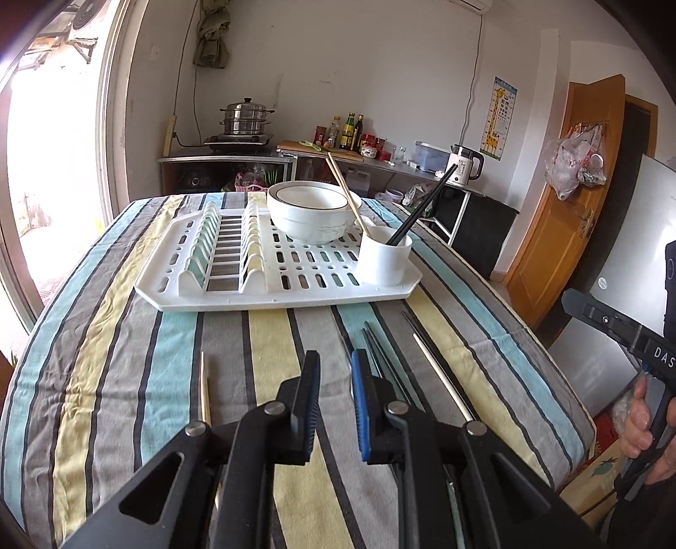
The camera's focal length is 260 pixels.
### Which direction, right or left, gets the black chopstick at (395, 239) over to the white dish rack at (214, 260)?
left

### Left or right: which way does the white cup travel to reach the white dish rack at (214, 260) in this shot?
left

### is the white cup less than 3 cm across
no

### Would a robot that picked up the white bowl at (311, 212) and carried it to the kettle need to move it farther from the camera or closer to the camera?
farther

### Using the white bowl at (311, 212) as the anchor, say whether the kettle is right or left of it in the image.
right

